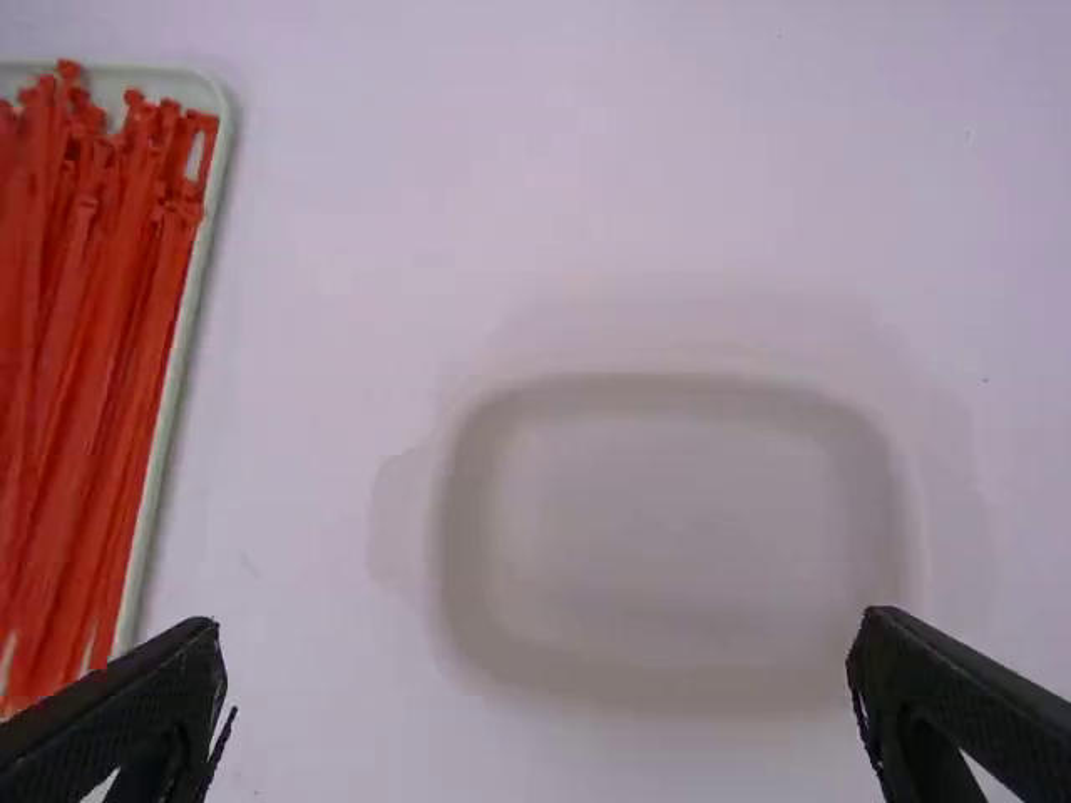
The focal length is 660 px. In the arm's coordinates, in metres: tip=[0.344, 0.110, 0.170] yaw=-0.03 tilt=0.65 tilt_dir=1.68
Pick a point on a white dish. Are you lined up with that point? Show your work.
White dish: pixel (670, 536)
Spot straight below the gripper: (592, 570)
Gap right in the image ~ 0.035 m
Gap up in the image ~ 0.015 m
Image right, in the arm's axes = (cos(yaw), sin(yaw)) = (cos(-0.03), sin(-0.03)) = (1.000, -0.030)
Image up, in the arm's axes = (-sin(yaw), cos(yaw)) = (0.030, 1.000)
Move = gap right * image right + gap up * image up = 0.035 * (1.000, -0.030) + 0.015 * (0.030, 1.000) = (0.035, 0.014) m
New position = tip + move = (0.344, 0.110) + (0.035, 0.014) = (0.379, 0.124) m
Length of the move = sqrt(0.035**2 + 0.014**2) = 0.038 m
Lined up (within 0.02 m)? 0.038 >= 0.02, so no
